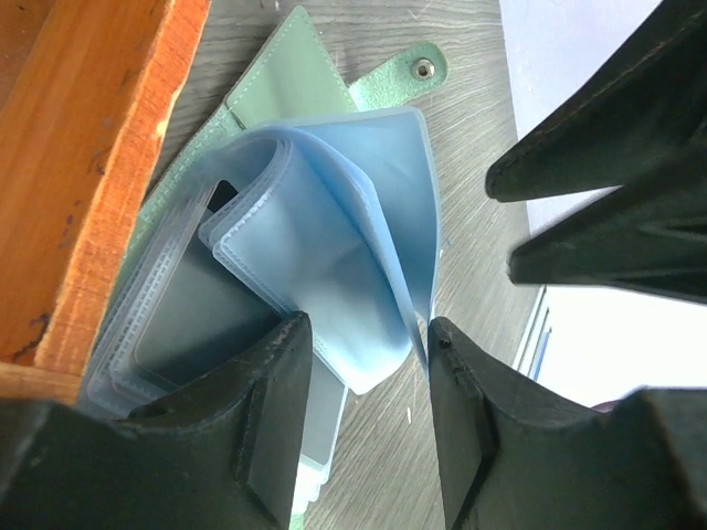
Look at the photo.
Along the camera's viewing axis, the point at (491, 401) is 8 centimeters out.
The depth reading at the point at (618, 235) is 12 centimeters.
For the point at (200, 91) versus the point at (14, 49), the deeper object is the point at (200, 91).
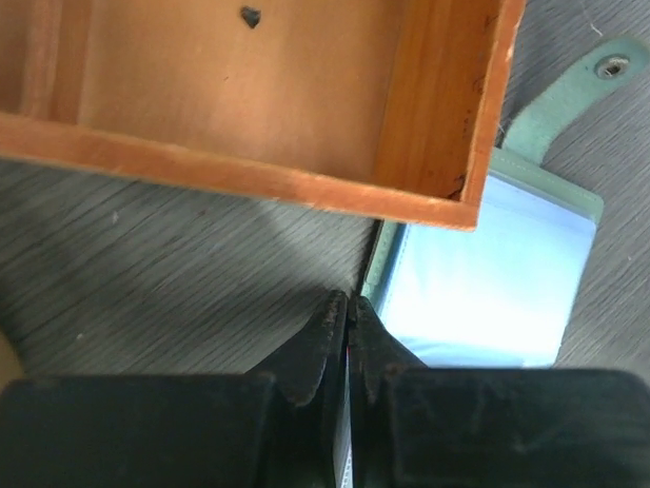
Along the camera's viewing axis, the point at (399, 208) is 10 centimeters out.
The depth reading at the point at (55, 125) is 7 centimeters.
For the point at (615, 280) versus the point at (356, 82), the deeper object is the point at (615, 280).
